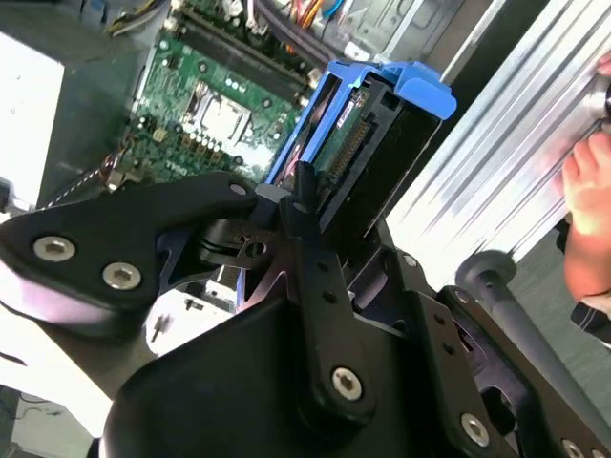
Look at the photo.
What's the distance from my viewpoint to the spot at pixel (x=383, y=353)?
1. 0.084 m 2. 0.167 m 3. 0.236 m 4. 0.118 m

1.

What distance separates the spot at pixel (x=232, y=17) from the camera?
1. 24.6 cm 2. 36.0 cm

2.

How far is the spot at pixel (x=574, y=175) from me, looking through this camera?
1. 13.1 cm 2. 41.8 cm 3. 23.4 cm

2.

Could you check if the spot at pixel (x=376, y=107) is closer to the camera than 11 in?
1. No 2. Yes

2.

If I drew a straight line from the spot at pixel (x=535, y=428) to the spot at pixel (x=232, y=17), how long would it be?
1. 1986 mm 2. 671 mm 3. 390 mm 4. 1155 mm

3.

